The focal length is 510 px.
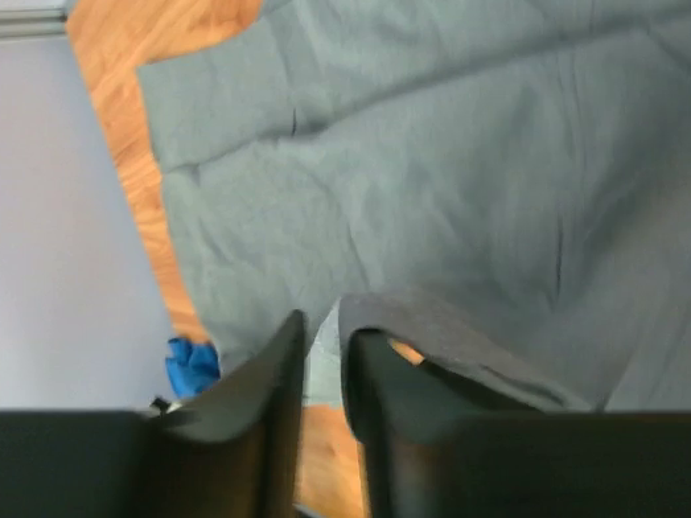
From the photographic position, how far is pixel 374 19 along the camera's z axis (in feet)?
1.046

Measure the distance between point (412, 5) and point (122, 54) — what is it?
44.8 cm

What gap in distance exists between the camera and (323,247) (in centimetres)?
44.0

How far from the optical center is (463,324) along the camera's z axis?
34.0 centimetres

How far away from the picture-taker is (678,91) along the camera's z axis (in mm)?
217

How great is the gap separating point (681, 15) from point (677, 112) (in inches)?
1.54

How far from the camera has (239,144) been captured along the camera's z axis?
0.483 meters

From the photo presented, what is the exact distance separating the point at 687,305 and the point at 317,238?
274mm

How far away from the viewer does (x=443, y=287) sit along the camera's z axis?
1.158ft

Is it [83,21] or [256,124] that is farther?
[83,21]

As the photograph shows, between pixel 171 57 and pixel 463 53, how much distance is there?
13.99 inches

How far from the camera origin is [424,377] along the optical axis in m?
0.094

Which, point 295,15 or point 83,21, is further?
point 83,21

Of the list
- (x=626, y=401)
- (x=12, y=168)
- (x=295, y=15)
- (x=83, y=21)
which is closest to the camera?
(x=626, y=401)

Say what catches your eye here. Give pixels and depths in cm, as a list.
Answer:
- spread cloth (472,135): 29.7 cm

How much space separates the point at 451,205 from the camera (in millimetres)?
324

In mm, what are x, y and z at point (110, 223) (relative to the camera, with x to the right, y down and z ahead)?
(-373, -55, 799)

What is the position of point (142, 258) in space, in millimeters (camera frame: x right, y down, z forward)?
(-334, -1, 830)
